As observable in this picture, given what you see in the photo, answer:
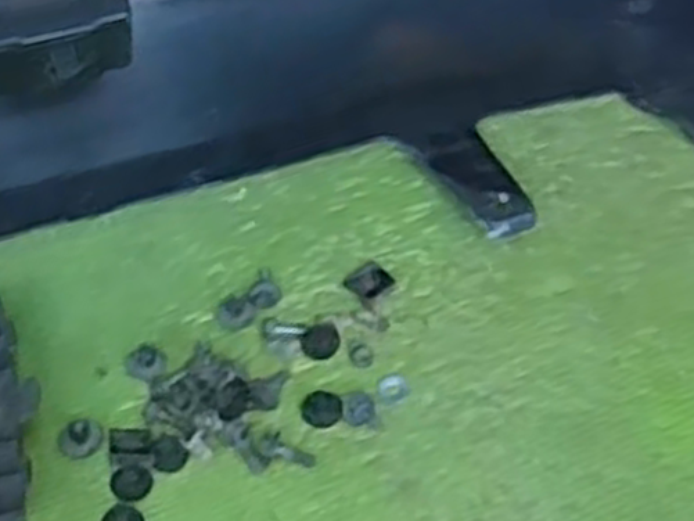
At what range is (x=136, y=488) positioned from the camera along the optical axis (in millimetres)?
502

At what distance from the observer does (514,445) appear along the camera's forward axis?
20.62 inches

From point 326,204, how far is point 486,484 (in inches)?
7.24

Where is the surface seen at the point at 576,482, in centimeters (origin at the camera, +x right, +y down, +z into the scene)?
(10.4, 10.1, 51.2)

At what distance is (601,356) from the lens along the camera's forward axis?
1.797 feet

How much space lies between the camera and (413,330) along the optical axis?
1.842 feet

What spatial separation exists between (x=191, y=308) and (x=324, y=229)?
8.7cm

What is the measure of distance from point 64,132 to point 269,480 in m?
0.232

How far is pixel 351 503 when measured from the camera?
504mm

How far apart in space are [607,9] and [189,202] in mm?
291

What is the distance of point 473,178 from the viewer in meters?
0.594

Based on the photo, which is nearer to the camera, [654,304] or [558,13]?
[654,304]

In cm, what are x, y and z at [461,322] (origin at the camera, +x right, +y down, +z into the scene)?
(5.8, 3.1, 56.5)

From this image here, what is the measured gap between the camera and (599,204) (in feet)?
2.020

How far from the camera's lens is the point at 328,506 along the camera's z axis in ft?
1.651

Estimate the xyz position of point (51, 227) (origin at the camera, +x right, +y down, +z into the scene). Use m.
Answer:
(-0.164, -0.018, 0.607)

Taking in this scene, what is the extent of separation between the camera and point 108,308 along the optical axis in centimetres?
57.5

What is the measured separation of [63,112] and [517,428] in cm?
30.0

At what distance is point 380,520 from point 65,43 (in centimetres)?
25.3
